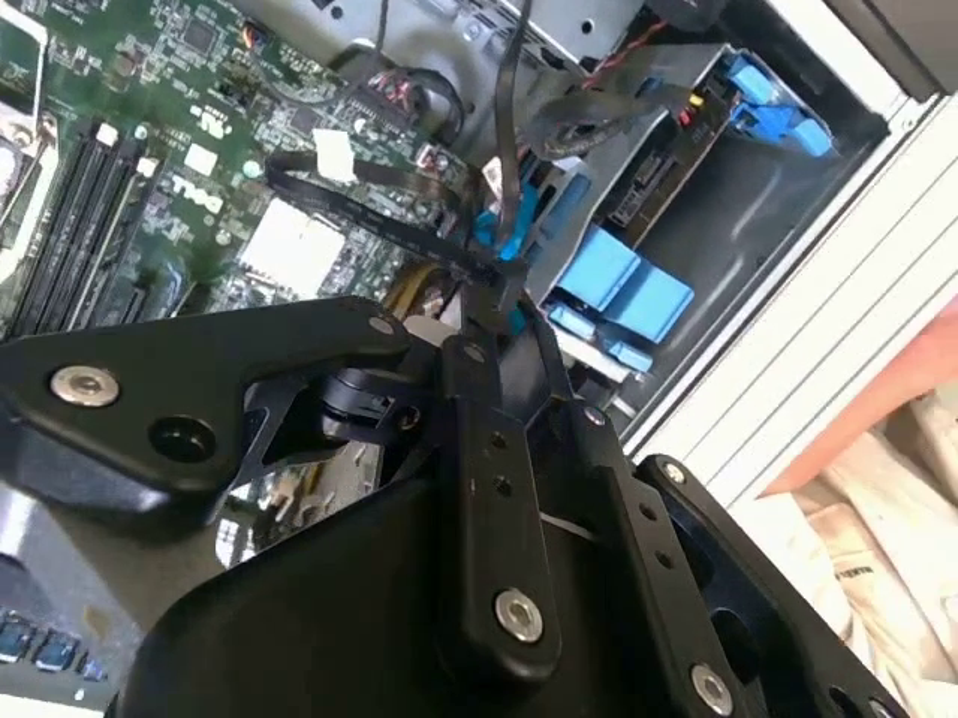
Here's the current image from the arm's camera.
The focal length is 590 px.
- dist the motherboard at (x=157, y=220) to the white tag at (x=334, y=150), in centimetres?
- ~16 cm.
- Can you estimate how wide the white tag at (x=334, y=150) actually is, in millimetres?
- ~13 mm.
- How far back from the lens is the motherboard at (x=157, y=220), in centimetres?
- ~32 cm.
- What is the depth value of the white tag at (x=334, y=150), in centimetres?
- ~22 cm.
